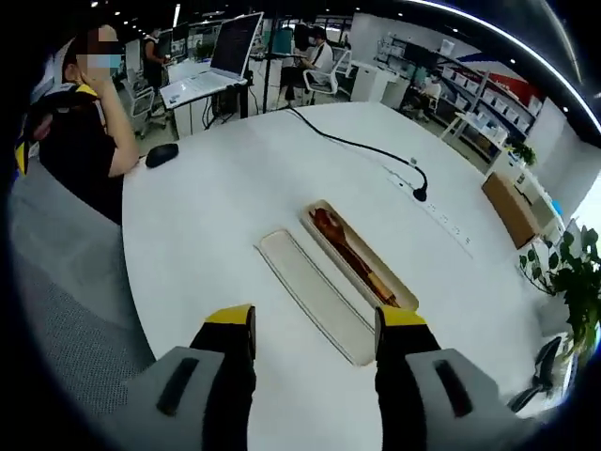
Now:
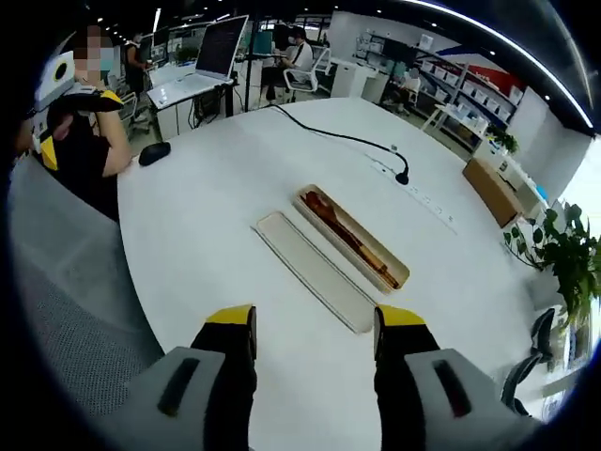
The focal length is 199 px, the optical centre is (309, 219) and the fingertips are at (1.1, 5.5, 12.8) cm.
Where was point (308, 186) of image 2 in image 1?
[318, 202]
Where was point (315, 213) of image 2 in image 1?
[323, 234]
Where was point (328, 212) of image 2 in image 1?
[337, 234]
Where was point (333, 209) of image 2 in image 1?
[343, 229]
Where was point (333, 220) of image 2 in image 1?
[342, 242]
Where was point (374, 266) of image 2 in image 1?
[381, 296]
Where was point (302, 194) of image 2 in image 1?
[312, 210]
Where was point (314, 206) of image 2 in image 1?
[322, 225]
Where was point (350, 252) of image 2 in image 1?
[357, 279]
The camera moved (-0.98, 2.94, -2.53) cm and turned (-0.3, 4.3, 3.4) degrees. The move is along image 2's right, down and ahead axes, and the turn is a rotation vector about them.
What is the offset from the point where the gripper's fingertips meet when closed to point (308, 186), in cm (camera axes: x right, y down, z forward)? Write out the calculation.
Same point in image 1: (318, 202)
Lens distortion: small
Corrected for the turn = (318, 202) rotated by (0.3, -4.3, -3.4) degrees = (302, 201)
Disparity in y = 201 - 186 = 15 px
Pixels from centre = 201 - 219 = -18 px
Depth = (focal length * move down - pixels from centre * move ahead) / disparity = (199 * 2.94 - (-18) * (-2.53)) / 15 = (585.06 - 45.54) / 15 = 539.52 / 15 = 36.0 cm
Right of the camera = (x - centre x) * depth / focal length = (308 - 309) * 36.0 / 199 = -0.2 cm
Down from the camera = (y - centre y) * depth / focal length = (186 - 219) * 36.0 / 199 = -6.0 cm
Offset = (right, down, depth) - fingertips = (-0.2, -6.0, 36.0) - (1.1, 5.5, 12.8) = (-1.3, -11.5, 23.2) cm
Between the fingers? no
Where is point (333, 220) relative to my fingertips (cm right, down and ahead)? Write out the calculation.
Same point in image 1: (342, 242)
Lens distortion: small
Corrected for the turn = (342, 242) rotated by (0.3, -4.3, -3.4) degrees = (328, 239)
Disparity in y = 239 - 220 = 19 px
Pixels from centre = 239 - 219 = 20 px
Depth = (focal length * move down - pixels from centre * move ahead) / disparity = (199 * 2.94 - 20 * (-2.53)) / 19 = (585.06 - (-50.6)) / 19 = 635.66 / 19 = 33.5 cm
Right of the camera = (x - centre x) * depth / focal length = (333 - 309) * 33.5 / 199 = 4.0 cm
Down from the camera = (y - centre y) * depth / focal length = (220 - 219) * 33.5 / 199 = 0.2 cm
Offset = (right, down, depth) - fingertips = (4.0, 0.2, 33.5) - (1.1, 5.5, 12.8) = (2.9, -5.3, 20.7) cm
Between the fingers? no
